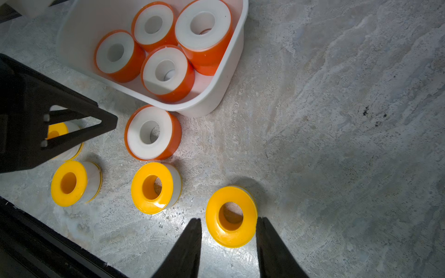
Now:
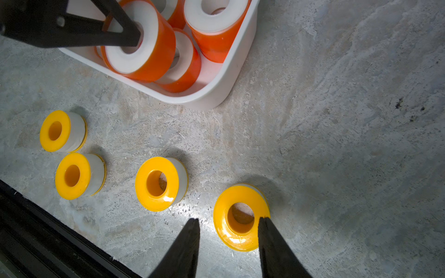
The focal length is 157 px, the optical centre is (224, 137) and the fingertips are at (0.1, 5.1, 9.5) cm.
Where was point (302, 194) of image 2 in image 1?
[286, 193]
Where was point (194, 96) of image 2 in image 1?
[189, 103]
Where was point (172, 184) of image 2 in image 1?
[166, 188]
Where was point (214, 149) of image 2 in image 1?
[206, 154]
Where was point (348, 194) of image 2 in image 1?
[326, 191]
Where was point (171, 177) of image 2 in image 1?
[166, 182]
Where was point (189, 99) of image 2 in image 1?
[184, 106]
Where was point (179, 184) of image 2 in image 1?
[173, 188]
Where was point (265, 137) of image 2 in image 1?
[253, 142]
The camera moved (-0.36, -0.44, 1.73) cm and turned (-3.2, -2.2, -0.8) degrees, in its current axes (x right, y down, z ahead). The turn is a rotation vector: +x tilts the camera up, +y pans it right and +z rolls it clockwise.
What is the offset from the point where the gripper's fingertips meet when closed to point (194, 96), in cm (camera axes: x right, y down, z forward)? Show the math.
Same point in image 1: (189, 103)
Lens distortion: small
With the camera's turn undone = (189, 103) rotated by (3.2, 2.2, 0.8) degrees = (195, 94)
Disparity in y = 94 - 96 = -2 px, too small to triangulate
Depth by eye ≈ 13.6 cm
Right of the camera ≈ -2.6 cm
Down from the camera ≈ -3.3 cm
From the fingertips = (right, down, depth) - fingertips = (-2.6, -3.3, 13.6) - (0.1, 5.1, 9.5) = (-2.7, -8.4, 4.1) cm
Would closing now pinch that exact spot? no
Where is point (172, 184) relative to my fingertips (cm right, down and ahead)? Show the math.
Same point in image 1: (166, 188)
Lens distortion: small
With the camera's turn undone = (166, 188) rotated by (3.2, 2.2, 0.8) degrees = (173, 177)
Disparity in y = 177 - 184 = -7 px, too small to triangulate
Depth by eye ≈ 17.5 cm
Right of the camera ≈ -5.9 cm
Down from the camera ≈ 4.9 cm
From the fingertips = (right, down, depth) - fingertips = (-5.9, 4.9, 17.5) - (0.1, 5.1, 9.5) = (-6.0, -0.2, 8.0) cm
Would closing now pinch that exact spot? no
